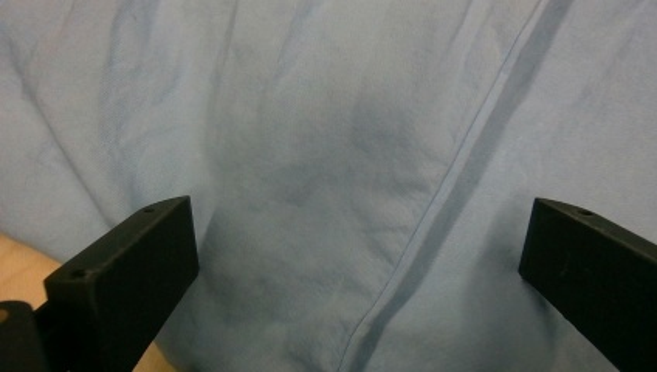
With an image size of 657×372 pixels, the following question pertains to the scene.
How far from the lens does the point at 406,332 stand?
11.0 centimetres

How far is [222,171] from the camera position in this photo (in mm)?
135

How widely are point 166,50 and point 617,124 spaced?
19.9 cm

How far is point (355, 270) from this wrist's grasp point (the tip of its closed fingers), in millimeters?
21

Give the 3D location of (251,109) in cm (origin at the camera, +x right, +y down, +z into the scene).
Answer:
(-3.3, -3.3, 14.6)

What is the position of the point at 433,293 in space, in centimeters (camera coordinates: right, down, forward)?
(3.5, 3.6, 11.2)

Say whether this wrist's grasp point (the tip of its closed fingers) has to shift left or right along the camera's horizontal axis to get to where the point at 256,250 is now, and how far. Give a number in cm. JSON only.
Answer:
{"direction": "left", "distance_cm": 3.6}

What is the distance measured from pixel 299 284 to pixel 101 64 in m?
0.14

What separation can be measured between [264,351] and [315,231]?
1.79 inches

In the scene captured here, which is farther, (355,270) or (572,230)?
(355,270)

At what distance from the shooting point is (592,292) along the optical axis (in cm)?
7.8

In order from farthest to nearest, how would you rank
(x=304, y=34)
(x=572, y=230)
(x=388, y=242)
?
(x=304, y=34), (x=388, y=242), (x=572, y=230)

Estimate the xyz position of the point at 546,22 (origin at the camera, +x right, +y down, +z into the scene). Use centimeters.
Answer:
(9.2, -7.0, 14.2)

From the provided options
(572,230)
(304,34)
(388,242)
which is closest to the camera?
(572,230)

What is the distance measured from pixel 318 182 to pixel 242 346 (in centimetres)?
6.7

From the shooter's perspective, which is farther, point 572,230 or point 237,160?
point 237,160

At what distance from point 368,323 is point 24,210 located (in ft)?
0.49

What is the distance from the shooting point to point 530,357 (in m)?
0.11

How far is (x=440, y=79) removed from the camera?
0.454 feet

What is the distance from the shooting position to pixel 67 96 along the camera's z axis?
0.15 meters

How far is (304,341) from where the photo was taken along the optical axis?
0.11 m

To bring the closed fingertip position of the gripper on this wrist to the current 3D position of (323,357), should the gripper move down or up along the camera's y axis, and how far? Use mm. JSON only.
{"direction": "down", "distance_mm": 47}

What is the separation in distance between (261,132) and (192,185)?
3.4 cm

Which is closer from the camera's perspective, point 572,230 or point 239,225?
point 572,230

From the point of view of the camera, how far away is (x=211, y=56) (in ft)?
0.51

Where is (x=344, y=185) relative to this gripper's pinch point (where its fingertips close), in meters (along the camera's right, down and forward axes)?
(-0.003, -0.008, 0.015)

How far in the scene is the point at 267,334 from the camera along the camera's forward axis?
0.12 m
